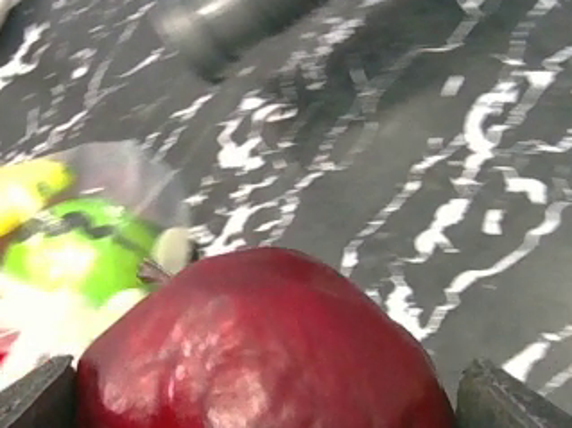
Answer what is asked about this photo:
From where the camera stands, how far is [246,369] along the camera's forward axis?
0.116 meters

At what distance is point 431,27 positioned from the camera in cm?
38.0

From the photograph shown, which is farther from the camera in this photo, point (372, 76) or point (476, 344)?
point (372, 76)

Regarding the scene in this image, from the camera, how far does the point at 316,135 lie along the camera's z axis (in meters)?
0.394

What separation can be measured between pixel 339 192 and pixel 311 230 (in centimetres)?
2.3

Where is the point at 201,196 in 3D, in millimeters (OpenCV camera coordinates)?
(-45, -9, 417)

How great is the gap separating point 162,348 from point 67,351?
0.777 feet

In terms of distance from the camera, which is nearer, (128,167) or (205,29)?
(205,29)

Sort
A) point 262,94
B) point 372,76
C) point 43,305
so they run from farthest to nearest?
point 262,94, point 372,76, point 43,305

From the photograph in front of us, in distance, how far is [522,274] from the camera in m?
0.328

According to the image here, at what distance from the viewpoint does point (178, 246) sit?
39.6 centimetres

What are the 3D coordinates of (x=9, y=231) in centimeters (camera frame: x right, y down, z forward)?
(-12.9, 0.9, 36.2)

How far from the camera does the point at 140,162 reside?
43.2 cm

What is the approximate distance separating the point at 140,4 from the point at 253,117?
119 mm

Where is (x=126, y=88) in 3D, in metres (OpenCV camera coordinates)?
(-0.094, -0.073, 0.464)

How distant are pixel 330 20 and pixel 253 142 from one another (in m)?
0.074

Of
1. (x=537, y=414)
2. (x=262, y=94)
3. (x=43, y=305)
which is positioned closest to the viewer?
(x=537, y=414)

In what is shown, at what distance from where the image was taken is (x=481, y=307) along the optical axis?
333 mm

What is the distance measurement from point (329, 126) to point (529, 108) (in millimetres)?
97

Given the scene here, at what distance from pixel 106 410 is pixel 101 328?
224 mm

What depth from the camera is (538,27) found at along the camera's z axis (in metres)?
0.355

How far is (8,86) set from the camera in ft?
1.687

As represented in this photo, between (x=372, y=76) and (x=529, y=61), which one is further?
(x=372, y=76)
